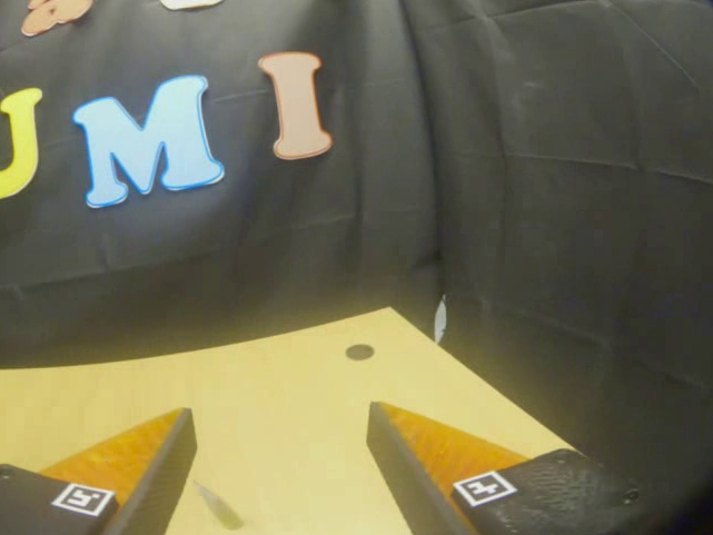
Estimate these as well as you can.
Behind the spot at (481, 67), at a greater camera distance, sits the spot at (360, 58), by 4.8 inches.
The camera sees the spot at (147, 256) at a depth of 29.9 inches.
The distance separating the spot at (119, 46) and the spot at (147, 256) is roughly 27.4 inches.
In this image, the depth of the spot at (571, 324) is roughly 26.8 inches.
